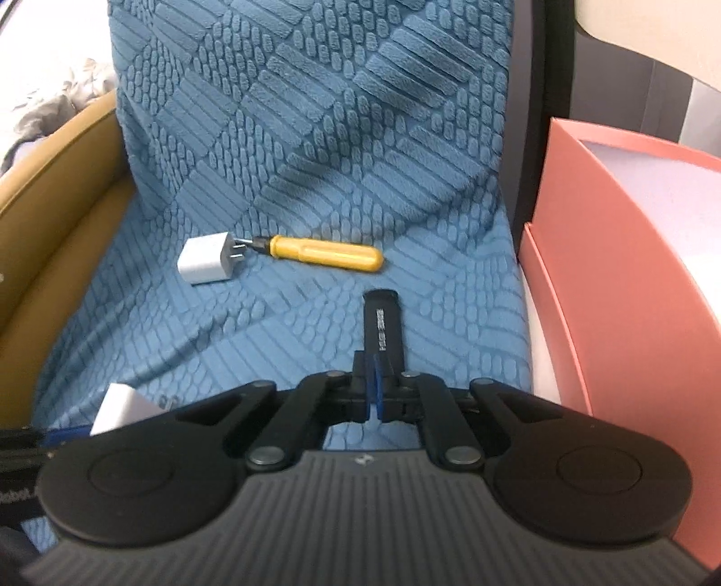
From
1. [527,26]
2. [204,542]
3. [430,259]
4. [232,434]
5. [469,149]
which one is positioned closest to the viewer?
[204,542]

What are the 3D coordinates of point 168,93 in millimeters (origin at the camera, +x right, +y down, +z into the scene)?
(-172, -162, 215)

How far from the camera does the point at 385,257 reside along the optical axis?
0.855 ft

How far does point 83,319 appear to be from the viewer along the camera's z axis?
218 mm

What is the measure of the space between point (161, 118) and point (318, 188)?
162mm

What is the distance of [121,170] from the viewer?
255 mm

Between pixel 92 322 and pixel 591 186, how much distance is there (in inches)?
15.11

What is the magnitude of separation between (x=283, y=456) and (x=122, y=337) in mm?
257

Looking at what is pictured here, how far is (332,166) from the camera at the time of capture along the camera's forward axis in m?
0.25

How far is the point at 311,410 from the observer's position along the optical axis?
0.07 m

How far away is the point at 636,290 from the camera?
101 mm

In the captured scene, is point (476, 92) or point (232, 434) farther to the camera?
point (476, 92)

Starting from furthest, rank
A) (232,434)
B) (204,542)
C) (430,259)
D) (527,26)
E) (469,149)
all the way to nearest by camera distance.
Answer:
(430,259) → (469,149) → (527,26) → (232,434) → (204,542)

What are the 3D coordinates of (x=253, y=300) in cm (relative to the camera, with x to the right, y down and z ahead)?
(-8.7, 1.6, 24.3)

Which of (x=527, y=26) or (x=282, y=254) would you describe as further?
(x=282, y=254)

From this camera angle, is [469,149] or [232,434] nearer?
[232,434]

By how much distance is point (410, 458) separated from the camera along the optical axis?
2.19 inches

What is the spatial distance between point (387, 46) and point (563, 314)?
20.4 centimetres

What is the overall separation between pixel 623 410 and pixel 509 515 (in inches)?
4.39

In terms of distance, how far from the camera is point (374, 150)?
234mm

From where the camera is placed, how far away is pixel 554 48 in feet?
0.50

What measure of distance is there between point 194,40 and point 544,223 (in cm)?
29.9

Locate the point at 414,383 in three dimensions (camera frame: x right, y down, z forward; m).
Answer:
(0.015, 0.032, 0.097)
